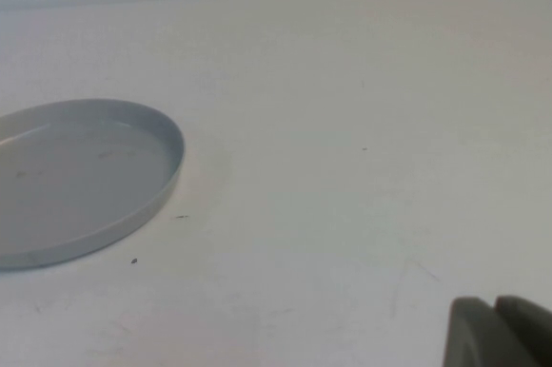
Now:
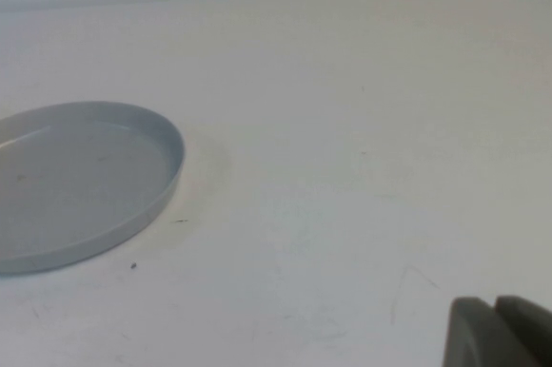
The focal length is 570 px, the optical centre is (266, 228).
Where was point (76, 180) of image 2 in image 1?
[76, 176]
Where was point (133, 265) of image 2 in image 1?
[134, 260]
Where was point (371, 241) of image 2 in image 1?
[371, 238]
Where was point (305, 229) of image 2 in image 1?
[305, 225]
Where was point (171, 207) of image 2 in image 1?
[171, 204]
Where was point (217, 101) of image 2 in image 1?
[218, 99]
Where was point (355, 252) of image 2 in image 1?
[355, 248]
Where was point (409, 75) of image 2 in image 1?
[410, 75]
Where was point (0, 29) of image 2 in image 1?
[2, 29]
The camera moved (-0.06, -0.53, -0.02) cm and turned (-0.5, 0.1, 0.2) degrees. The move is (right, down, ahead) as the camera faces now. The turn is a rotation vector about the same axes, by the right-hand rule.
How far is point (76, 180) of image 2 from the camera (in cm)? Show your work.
In image 1: (76, 176)
Lens distortion: small
Without the rotation = (76, 176) rotated by (0.5, -0.1, -0.2) degrees = (75, 172)
Shift in y = 172 − 180 = -8 px, too small to triangulate
Depth by eye ≈ 40.0 cm
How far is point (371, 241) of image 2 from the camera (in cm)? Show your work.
In image 1: (371, 238)
Lens distortion: small
Without the rotation = (371, 238) rotated by (0.5, -0.1, -0.2) degrees = (370, 233)
Shift in y = 233 − 241 = -8 px, too small to triangulate
Depth by eye ≈ 34.1 cm
